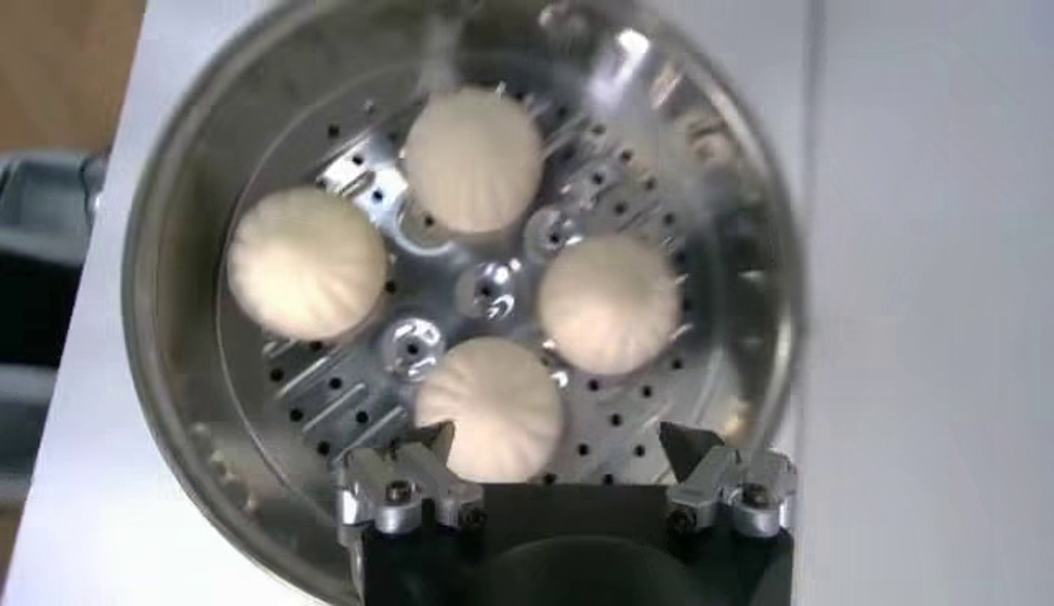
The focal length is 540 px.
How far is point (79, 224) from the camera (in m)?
0.94
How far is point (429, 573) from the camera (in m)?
0.13
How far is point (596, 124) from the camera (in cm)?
32.2
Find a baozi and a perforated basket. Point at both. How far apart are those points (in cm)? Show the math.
Baozi: pixel (486, 409), depth ~ 24.8 cm
Perforated basket: pixel (181, 214), depth ~ 24.0 cm
Gap in the image plane ~ 16.2 cm
Depth gap = 24.8 - 24.0 = 0.8 cm
Total distance = sqrt(gap in the image plane**2 + depth gap**2) = sqrt(16.2**2 + 0.8**2) = 16.2 cm
